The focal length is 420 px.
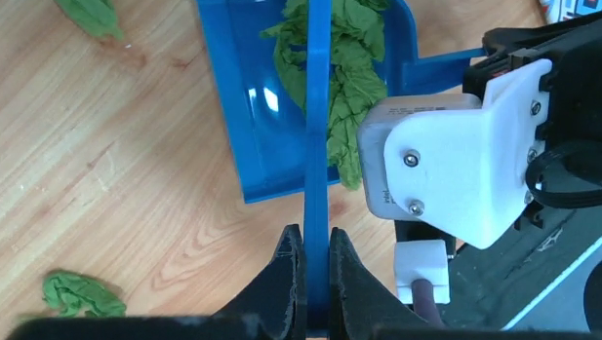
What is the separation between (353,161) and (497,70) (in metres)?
0.118

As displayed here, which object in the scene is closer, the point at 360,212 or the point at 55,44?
the point at 55,44

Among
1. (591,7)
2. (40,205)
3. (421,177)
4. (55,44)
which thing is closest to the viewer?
(421,177)

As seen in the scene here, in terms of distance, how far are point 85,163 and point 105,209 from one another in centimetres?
3.1

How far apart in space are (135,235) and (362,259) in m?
0.165

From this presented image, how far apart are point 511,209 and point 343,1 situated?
134 mm

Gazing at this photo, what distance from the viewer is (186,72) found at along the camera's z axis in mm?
242

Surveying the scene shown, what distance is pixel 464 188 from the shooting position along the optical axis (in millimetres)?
136

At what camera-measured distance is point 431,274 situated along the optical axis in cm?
14.0

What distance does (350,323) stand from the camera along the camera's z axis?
0.069 metres

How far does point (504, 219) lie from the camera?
149mm

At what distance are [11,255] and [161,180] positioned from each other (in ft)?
0.309

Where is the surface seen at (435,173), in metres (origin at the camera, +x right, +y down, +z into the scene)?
(0.044, 0.001, 0.137)

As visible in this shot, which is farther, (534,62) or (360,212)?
(360,212)

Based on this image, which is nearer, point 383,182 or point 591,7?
point 383,182

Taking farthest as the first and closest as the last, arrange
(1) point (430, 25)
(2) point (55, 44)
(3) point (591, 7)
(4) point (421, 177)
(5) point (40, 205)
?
(3) point (591, 7) → (1) point (430, 25) → (5) point (40, 205) → (2) point (55, 44) → (4) point (421, 177)

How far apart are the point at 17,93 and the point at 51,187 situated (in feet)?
0.174

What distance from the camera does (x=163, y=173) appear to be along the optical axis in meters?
0.258

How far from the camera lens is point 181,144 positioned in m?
0.255

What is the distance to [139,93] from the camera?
23.9cm

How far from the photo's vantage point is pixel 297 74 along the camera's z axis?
0.243 metres

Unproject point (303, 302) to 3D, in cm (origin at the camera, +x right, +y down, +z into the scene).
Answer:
(0.1, 2.7, 8.4)

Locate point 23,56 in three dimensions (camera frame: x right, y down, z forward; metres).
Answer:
(-0.138, -0.056, 0.218)
